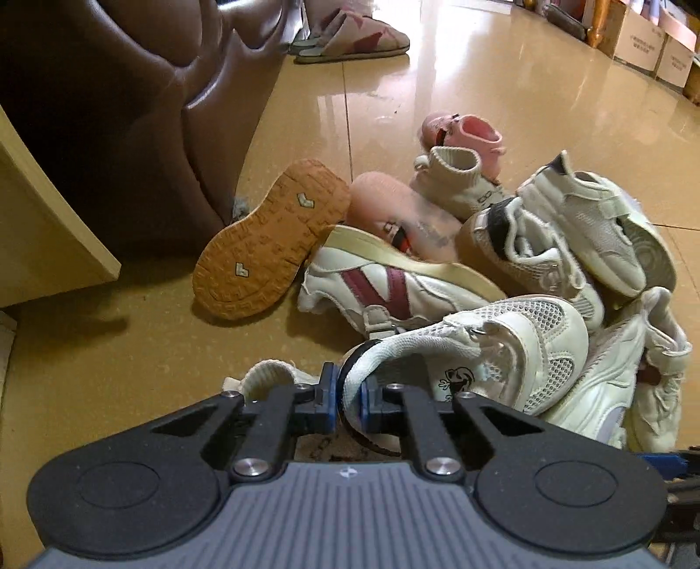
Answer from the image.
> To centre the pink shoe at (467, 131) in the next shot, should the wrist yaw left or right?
Right
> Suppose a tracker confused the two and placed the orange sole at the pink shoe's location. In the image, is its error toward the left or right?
Right
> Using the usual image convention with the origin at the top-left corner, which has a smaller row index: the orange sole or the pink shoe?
The pink shoe
